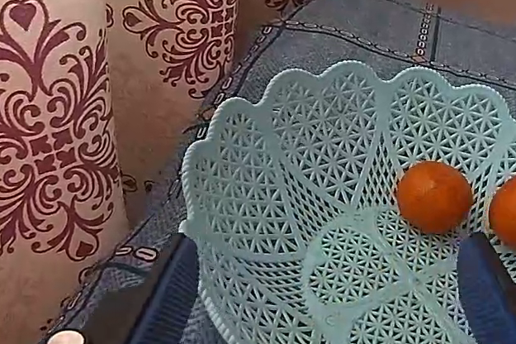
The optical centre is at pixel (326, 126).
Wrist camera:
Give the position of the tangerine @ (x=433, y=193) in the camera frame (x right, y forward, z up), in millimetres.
(51, 236, -38)
